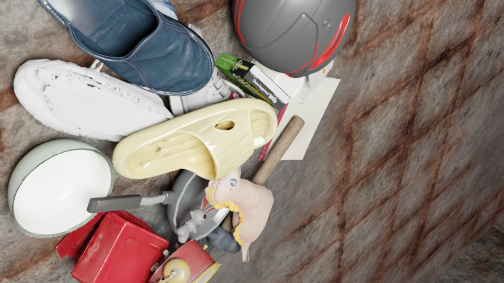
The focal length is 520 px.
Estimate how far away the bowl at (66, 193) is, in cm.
75.5
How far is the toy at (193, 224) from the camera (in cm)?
91.0
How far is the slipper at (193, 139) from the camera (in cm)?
76.4
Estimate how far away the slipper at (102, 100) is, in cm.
72.8
